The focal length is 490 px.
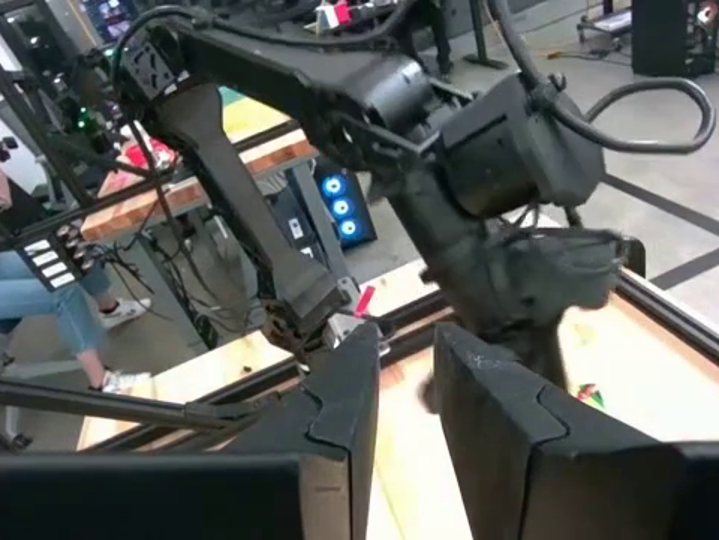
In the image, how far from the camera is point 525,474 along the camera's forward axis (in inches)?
2.47

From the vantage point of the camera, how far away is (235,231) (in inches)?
19.56

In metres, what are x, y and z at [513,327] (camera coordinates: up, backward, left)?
(-0.037, -0.311, -0.098)

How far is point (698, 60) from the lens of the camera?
111.96 inches

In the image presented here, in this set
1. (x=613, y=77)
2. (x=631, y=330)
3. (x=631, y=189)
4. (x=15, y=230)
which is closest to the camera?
(x=631, y=330)

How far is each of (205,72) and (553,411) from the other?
1.301 ft

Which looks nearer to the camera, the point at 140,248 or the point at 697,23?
the point at 140,248

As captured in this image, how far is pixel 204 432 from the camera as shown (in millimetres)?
595

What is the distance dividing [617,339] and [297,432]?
560 millimetres

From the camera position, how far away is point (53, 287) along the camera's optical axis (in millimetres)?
1583

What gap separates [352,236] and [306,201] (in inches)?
32.78

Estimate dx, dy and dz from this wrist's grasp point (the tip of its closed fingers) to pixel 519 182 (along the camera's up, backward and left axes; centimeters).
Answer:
(6.4, -14.7, -7.2)

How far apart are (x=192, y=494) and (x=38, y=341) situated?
3.013m

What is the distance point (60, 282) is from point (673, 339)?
1.685m

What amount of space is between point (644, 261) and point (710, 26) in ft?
9.896

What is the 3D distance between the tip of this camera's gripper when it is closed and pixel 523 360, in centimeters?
22.4

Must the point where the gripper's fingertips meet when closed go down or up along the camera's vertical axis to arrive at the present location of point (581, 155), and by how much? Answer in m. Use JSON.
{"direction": "up", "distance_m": 0.078}

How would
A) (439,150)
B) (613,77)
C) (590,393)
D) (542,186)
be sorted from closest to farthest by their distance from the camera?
(542,186), (439,150), (590,393), (613,77)

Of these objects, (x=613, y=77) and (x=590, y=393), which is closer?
(x=590, y=393)

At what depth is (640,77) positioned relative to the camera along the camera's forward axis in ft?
10.395

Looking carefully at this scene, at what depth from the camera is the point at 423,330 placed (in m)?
0.623

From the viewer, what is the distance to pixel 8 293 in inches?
64.00

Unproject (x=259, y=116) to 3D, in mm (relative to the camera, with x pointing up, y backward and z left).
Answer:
(553, -1754, 357)

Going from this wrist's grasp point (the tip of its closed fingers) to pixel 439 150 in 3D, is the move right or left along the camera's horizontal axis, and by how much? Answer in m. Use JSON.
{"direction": "right", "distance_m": 0.035}

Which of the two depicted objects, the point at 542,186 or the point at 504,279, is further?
the point at 504,279

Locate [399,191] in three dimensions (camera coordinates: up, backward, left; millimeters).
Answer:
(49, -305, -25)

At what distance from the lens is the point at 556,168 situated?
0.244 m
